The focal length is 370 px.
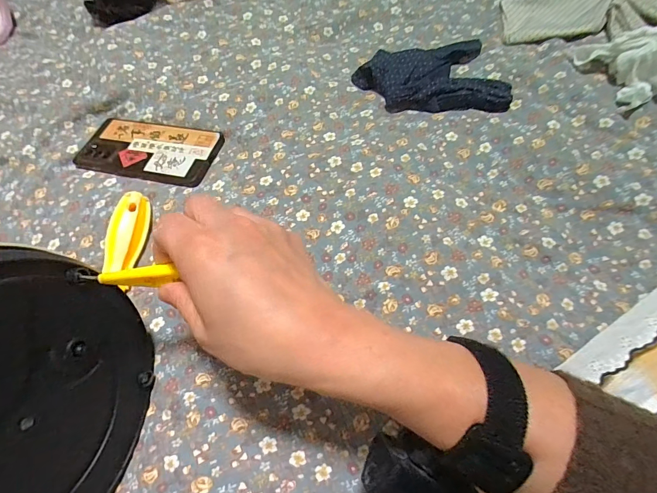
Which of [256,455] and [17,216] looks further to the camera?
[17,216]

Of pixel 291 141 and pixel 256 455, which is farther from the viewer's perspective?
pixel 291 141

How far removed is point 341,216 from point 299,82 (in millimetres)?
189

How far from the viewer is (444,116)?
38.9cm

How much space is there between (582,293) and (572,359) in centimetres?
5.7

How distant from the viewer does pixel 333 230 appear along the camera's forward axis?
13.17 inches

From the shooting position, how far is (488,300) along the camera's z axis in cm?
29.9

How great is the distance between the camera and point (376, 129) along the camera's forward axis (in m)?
0.383

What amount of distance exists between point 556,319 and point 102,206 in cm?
43.9

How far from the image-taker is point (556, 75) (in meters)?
0.385

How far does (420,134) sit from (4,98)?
1.738 feet

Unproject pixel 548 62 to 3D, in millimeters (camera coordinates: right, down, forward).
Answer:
(239, -199, 398)

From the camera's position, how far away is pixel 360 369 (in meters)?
0.180

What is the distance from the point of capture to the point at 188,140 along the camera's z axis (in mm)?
412

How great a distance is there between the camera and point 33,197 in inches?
15.87

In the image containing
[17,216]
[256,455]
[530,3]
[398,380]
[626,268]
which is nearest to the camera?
[398,380]

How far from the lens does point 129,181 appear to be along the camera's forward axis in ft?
1.320

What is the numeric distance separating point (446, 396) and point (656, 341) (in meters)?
0.230

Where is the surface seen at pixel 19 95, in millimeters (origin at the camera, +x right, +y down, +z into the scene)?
(-398, -195, 473)

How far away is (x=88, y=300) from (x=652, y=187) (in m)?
0.463

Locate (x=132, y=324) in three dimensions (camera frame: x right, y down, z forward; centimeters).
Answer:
(-15.1, 6.0, 28.3)

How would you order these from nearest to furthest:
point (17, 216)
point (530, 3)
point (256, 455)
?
point (256, 455) → point (17, 216) → point (530, 3)

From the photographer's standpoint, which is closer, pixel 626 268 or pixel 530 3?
pixel 626 268
